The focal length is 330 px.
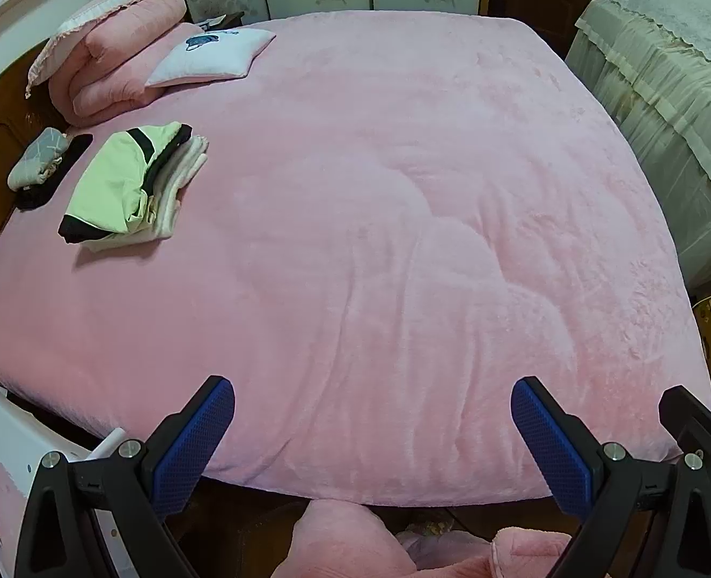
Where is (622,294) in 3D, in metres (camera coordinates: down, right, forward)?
(0.009, 0.419, 0.396)

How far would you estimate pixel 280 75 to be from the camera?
2.612 ft

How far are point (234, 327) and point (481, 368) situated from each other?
33.3 cm

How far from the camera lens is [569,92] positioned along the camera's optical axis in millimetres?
657

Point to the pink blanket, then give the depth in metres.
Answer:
(398,244), 0.473 metres

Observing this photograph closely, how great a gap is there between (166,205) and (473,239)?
535 mm

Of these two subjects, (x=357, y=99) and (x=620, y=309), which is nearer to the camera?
(x=620, y=309)

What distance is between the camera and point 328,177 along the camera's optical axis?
1.810 ft

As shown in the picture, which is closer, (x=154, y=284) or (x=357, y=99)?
(x=154, y=284)

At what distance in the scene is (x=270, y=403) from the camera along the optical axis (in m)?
0.387

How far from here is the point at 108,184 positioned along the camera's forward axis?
1.604 feet

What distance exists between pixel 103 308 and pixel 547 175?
85.3 cm

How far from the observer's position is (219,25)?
130.7cm

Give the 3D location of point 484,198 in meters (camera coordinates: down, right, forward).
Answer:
(-0.149, 0.211, 0.501)

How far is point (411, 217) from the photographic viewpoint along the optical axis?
495mm

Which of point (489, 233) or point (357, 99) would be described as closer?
point (489, 233)

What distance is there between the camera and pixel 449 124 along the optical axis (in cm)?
60.1

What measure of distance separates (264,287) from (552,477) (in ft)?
1.430
